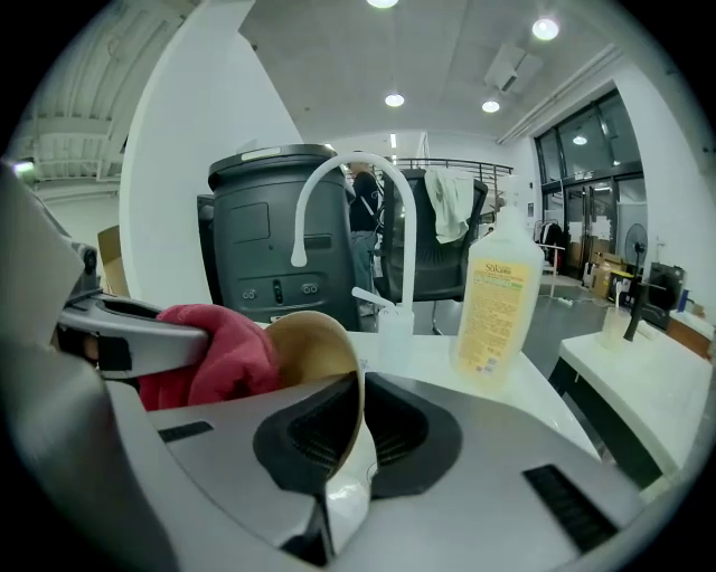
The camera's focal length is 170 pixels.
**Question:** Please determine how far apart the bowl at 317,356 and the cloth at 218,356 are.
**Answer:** 8.0 cm

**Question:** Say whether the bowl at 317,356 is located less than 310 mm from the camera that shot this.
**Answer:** yes

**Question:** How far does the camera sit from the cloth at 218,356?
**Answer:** 10.4 cm

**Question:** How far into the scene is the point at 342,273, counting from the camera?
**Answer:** 63.0 cm

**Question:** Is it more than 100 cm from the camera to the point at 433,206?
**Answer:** no

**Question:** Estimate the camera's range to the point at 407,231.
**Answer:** 21.3 cm

